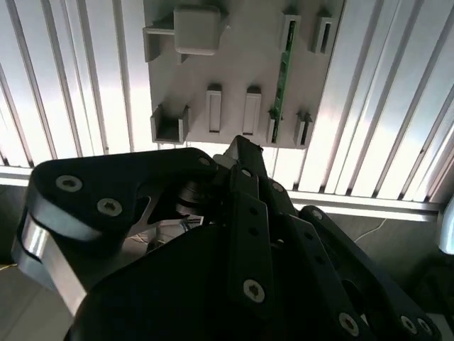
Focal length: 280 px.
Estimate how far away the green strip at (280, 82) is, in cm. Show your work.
Actual span ~ 13.5 cm
Endpoints: (271, 142), (290, 21)
Apparent span = sqrt((290 - 271)**2 + (142 - 21)**2) = 122 px
Distance = focal length * actual span / apparent span = 280 * 13.5 / 122 = 31.0 cm
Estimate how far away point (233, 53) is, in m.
0.317
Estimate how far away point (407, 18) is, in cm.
29.7
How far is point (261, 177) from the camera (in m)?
0.135
